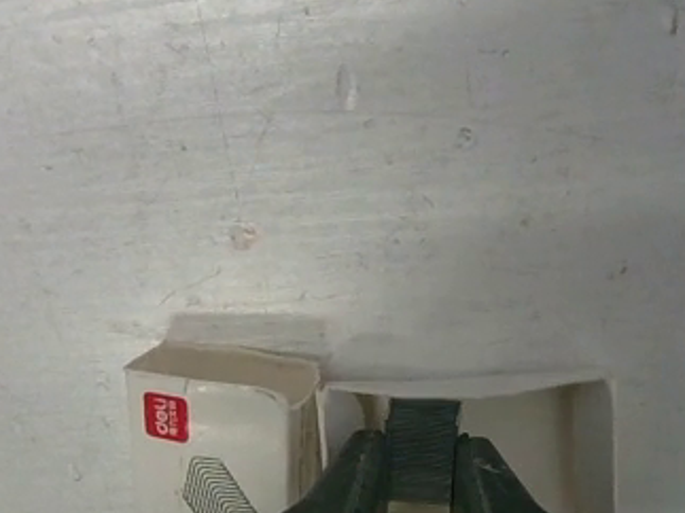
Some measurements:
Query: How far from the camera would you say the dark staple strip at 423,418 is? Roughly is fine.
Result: I'd say 14 cm.
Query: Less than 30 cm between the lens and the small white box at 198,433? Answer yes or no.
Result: yes
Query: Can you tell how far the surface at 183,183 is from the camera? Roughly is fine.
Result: Depth: 15 cm.
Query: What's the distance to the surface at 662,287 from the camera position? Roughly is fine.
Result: The surface at 662,287 sits about 14 cm away.
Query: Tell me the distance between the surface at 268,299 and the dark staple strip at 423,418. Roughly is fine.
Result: The distance is about 4 cm.
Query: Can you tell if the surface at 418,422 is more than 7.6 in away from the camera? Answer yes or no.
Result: no
